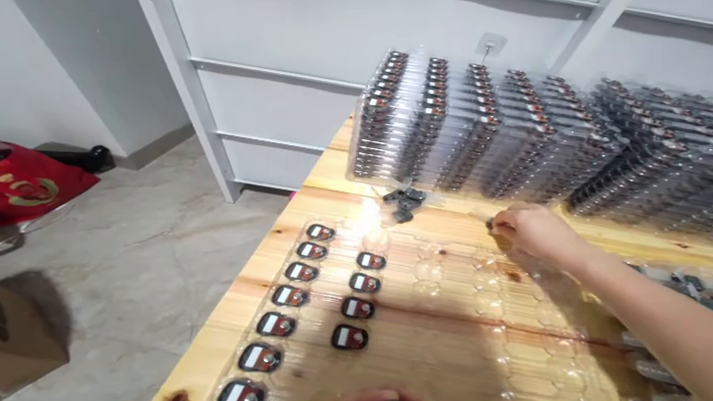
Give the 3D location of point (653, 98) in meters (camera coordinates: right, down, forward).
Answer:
(0.484, -0.220, 0.470)

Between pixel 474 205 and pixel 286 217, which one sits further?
pixel 474 205

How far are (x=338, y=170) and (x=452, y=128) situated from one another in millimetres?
213

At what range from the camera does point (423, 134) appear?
412 mm

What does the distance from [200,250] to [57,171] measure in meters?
0.69

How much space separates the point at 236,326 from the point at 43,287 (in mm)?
1226

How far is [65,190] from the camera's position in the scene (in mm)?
1364

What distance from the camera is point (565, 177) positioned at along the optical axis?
425 millimetres

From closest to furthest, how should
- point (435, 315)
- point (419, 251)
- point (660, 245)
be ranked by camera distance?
point (435, 315) → point (419, 251) → point (660, 245)

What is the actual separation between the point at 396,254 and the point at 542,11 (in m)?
0.68

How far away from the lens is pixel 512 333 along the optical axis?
34.2cm

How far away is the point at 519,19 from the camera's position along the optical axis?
59.2cm

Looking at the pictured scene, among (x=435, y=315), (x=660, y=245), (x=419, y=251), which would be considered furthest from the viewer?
(x=660, y=245)

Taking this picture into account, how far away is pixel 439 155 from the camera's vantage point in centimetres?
43.7

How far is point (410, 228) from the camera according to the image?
436 millimetres

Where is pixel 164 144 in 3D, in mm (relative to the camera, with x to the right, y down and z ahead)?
(-889, -349, 1548)

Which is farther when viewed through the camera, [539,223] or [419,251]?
[419,251]

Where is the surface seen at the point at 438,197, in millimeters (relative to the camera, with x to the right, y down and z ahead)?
(128, -7, 490)

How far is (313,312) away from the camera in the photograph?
33.5 centimetres

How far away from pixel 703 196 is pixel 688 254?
0.13m

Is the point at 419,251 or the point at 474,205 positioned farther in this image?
the point at 474,205

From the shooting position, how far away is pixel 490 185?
1.587ft

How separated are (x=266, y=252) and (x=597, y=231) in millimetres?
487
